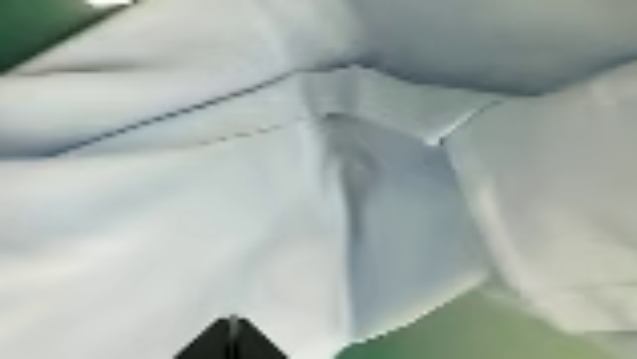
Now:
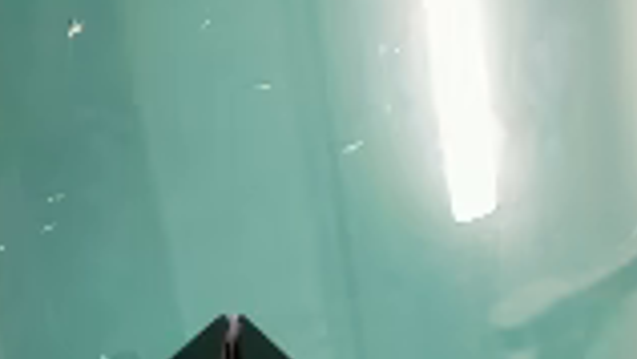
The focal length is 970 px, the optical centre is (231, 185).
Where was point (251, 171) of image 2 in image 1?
out of view
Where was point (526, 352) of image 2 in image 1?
out of view
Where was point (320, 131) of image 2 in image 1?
out of view
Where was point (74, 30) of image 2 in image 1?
out of view
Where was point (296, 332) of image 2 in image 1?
out of view
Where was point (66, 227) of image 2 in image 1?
out of view
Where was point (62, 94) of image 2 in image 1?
out of view
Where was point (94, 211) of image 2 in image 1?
out of view
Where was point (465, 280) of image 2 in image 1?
out of view
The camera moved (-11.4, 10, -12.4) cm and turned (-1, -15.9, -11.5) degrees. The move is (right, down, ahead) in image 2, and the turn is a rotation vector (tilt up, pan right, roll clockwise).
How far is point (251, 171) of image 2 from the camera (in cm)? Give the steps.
In image 1: out of view, so can't triangulate
Depth by eye ≈ 40.0 cm
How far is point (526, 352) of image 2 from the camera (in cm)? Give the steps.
In image 1: out of view, so can't triangulate
Depth by eye ≈ 49.3 cm
